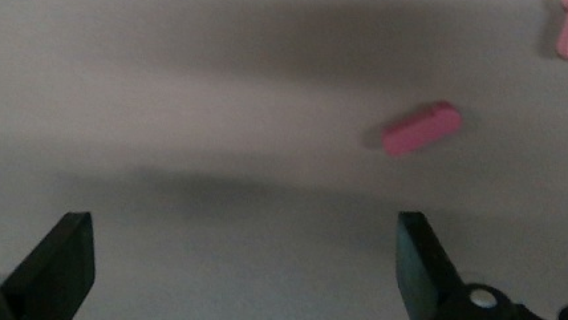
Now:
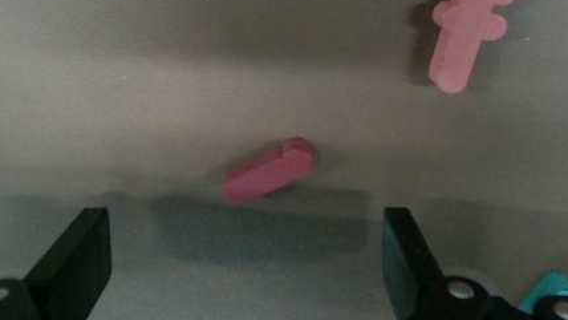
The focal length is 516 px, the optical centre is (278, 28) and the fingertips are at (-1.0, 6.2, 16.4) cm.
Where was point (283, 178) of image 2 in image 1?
[436, 133]
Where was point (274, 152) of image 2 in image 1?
[424, 112]
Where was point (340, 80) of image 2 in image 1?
[482, 52]
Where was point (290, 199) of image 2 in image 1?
[444, 150]
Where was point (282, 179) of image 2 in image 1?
[435, 134]
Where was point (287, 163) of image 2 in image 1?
[438, 121]
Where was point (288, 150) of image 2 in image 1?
[438, 111]
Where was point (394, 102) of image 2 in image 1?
[528, 72]
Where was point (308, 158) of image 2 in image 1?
[457, 117]
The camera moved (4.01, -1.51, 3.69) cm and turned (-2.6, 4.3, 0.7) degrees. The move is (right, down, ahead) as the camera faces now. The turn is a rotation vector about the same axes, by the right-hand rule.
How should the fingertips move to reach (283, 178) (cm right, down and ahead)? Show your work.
Same point in image 1: (436, 133)
Lens distortion: small
With the camera's turn undone = (436, 133) rotated by (2.6, -4.3, -0.7) degrees = (395, 105)
Parallax in x = 395 - 283 = 112 px
Pixels from centre = 395 - 278 = 117 px
Depth = (focal length * move right - pixels from centre * move ahead) / parallax = (516 * 4.01 - 117 * 3.69) / 112 = (2069.16 - 431.73) / 112 = 1637.43 / 112 = 14.6 cm
Right of the camera = (x - centre x) * depth / focal length = (283 - 278) * 14.6 / 516 = 0.1 cm
Down from the camera = (y - centre y) * depth / focal length = (178 - 28) * 14.6 / 516 = 4.2 cm
From the fingertips = (right, down, depth) - fingertips = (0.1, 4.2, 14.6) - (-1.0, 6.2, 16.4) = (1.1, -2.0, -1.8) cm
Between the fingers? no
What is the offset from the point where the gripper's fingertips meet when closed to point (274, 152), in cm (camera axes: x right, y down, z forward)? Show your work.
Same point in image 1: (424, 112)
Lens distortion: small
With the camera's turn undone = (424, 112) rotated by (2.6, -4.3, -0.7) degrees = (383, 85)
Parallax in x = 383 - 274 = 109 px
Pixels from centre = 383 - 278 = 105 px
Depth = (focal length * move right - pixels from centre * move ahead) / parallax = (516 * 4.01 - 105 * 3.69) / 109 = (2069.16 - 387.45) / 109 = 1681.71 / 109 = 15.4 cm
Right of the camera = (x - centre x) * depth / focal length = (274 - 278) * 15.4 / 516 = -0.1 cm
Down from the camera = (y - centre y) * depth / focal length = (152 - 28) * 15.4 / 516 = 3.7 cm
From the fingertips = (right, down, depth) - fingertips = (-0.1, 3.7, 15.4) - (-1.0, 6.2, 16.4) = (0.9, -2.5, -1.0) cm
Between the fingers? no
